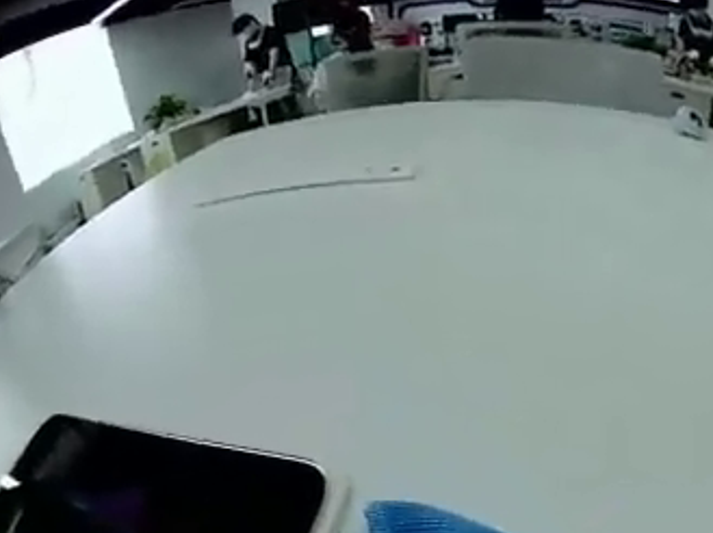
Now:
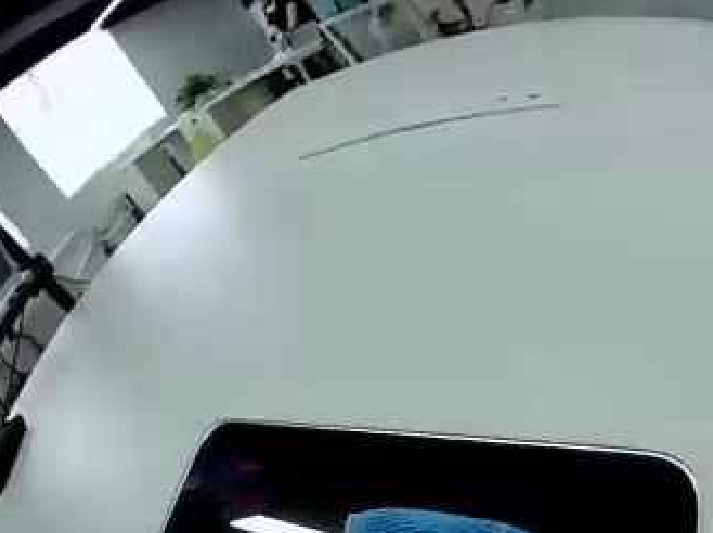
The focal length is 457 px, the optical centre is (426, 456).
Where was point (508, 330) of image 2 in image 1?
[267, 363]
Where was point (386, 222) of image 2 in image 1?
[230, 270]
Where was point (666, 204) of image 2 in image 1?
[452, 264]
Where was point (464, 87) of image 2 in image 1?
[357, 154]
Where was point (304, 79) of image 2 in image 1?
[263, 122]
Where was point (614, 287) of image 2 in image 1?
[364, 331]
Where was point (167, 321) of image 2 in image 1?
[58, 332]
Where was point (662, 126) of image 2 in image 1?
[498, 197]
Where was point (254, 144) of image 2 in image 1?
[181, 181]
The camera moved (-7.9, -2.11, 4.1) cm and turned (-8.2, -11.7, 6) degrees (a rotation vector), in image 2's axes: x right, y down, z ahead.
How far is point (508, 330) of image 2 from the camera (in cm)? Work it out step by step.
Match in image 1: (267, 363)
Lens distortion: too large to triangulate
Depth ≈ 19.2 cm
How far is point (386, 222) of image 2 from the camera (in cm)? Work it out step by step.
Match in image 1: (230, 270)
Lens distortion: too large to triangulate
Depth ≈ 27.4 cm
